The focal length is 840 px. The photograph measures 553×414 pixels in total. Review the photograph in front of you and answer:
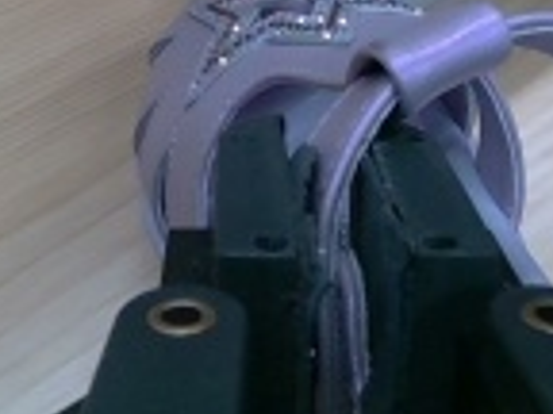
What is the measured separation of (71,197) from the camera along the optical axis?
0.216m

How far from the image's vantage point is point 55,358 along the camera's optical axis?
7.79 inches

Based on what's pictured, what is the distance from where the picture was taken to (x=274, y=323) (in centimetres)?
7.9

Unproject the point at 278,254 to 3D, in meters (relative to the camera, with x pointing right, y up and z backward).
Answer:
(0.000, -0.004, -0.078)

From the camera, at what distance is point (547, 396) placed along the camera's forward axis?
64 millimetres

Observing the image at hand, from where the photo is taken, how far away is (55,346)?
199 mm

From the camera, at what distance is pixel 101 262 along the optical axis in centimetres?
20.9

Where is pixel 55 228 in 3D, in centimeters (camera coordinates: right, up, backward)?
(-5.7, -0.5, -21.2)

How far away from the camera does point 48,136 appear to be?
223 mm

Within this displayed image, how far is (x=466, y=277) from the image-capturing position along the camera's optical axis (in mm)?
79

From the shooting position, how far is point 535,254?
216 millimetres

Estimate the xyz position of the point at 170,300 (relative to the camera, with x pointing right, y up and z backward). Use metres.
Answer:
(-0.009, -0.008, -0.073)
